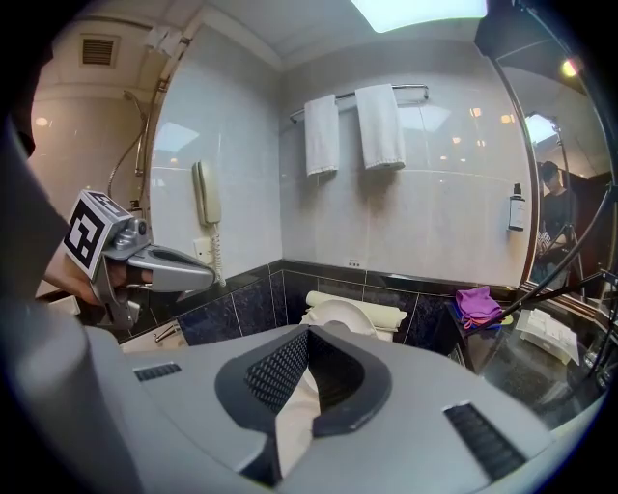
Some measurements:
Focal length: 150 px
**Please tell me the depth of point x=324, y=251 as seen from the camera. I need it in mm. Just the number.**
680

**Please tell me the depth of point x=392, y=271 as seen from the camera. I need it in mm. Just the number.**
544

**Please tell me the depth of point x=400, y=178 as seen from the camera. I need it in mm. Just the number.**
457

